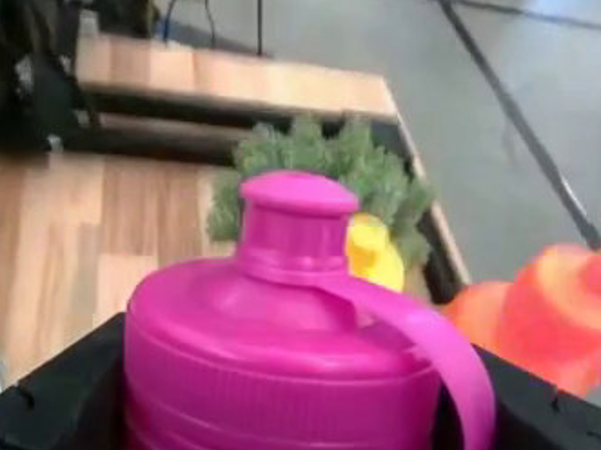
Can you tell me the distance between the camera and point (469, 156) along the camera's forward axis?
230.3cm

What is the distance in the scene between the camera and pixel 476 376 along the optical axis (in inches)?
3.18

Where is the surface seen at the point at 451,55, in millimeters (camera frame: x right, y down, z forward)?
(663, -766, 2811)

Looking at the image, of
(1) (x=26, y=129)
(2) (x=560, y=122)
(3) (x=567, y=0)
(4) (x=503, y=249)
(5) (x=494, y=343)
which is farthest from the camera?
(3) (x=567, y=0)

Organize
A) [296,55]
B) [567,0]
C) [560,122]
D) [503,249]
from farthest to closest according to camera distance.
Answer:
1. [567,0]
2. [560,122]
3. [296,55]
4. [503,249]

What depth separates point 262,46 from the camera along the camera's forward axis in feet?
7.914

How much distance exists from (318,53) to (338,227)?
8.247 feet

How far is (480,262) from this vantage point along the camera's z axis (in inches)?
76.05

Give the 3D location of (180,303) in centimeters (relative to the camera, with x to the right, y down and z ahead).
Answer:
(-1.7, 1.1, 8.2)

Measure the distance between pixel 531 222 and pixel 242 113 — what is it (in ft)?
5.898

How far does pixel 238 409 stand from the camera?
0.071m

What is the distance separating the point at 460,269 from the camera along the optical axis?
20.50 inches

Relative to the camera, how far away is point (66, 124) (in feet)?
1.538

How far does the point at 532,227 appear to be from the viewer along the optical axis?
6.979 feet

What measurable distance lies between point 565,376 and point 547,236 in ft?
6.407

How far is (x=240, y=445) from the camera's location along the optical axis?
0.072 m

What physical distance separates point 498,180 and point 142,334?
7.554ft

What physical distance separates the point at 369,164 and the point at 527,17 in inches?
131.17

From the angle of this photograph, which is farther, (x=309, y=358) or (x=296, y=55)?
(x=296, y=55)

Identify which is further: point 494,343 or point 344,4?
point 344,4

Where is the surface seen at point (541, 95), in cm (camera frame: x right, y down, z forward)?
(104.0, -56.8, 278.5)

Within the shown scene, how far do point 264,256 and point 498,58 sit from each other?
3.058 m

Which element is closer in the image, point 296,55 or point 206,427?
point 206,427
